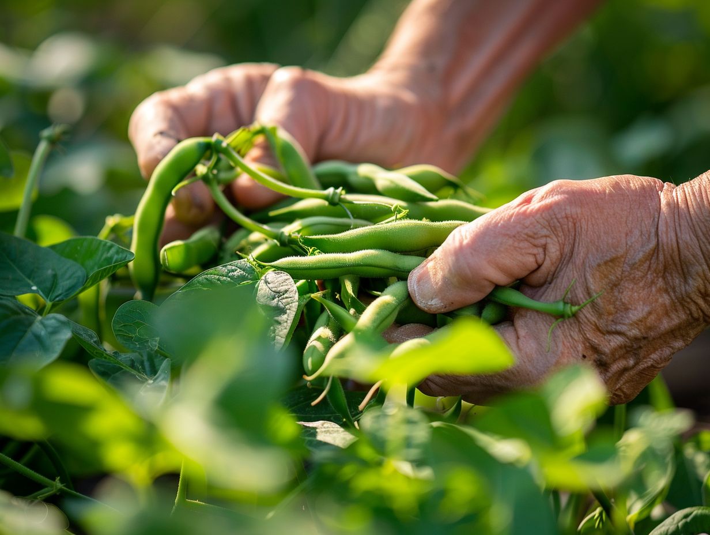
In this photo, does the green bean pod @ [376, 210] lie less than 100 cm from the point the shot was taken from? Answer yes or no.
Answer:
yes
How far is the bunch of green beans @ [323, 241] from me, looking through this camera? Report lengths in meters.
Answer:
0.425
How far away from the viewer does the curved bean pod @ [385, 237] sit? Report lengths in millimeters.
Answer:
430
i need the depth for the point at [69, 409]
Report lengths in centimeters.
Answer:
29.0
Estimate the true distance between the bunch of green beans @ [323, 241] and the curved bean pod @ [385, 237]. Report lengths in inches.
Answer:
1.1
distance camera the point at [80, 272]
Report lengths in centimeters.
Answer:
42.2
